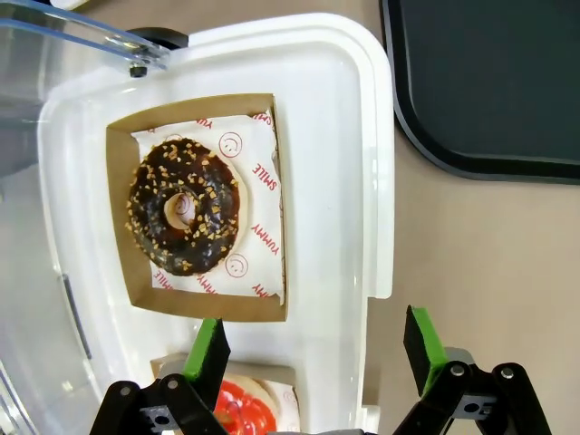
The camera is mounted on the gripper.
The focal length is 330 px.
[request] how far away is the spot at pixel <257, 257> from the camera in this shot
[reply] 23.5 cm
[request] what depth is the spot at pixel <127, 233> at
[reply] 23.2 cm
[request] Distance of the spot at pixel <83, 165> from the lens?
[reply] 25.1 cm
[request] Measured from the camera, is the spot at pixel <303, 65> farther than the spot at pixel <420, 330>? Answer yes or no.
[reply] Yes
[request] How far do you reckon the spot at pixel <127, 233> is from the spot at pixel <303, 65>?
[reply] 17.8 cm
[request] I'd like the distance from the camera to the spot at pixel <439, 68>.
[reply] 18.3 cm
